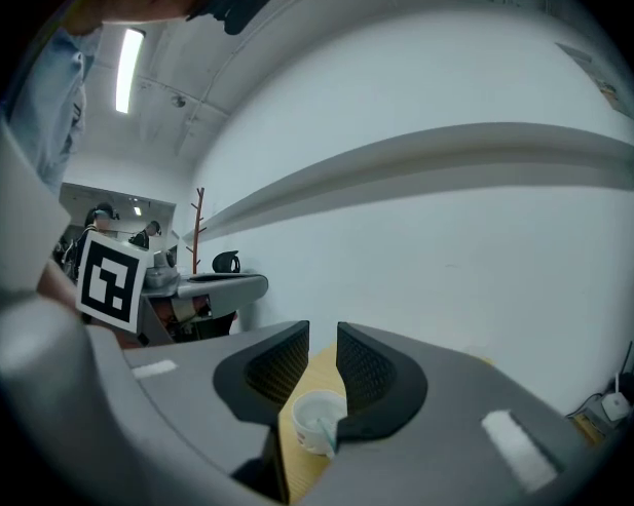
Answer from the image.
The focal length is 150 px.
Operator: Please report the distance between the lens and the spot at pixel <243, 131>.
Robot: It's about 43.3 in away.
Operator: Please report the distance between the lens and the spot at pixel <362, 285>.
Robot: It's about 23.6 in away.
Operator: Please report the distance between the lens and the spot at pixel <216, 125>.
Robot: It's about 68.1 in away.
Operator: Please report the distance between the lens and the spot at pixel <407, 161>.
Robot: It's about 19.5 in away.
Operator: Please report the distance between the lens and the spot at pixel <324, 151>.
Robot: It's about 21.5 in away.
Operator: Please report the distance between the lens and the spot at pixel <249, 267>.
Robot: It's about 42.6 in away.
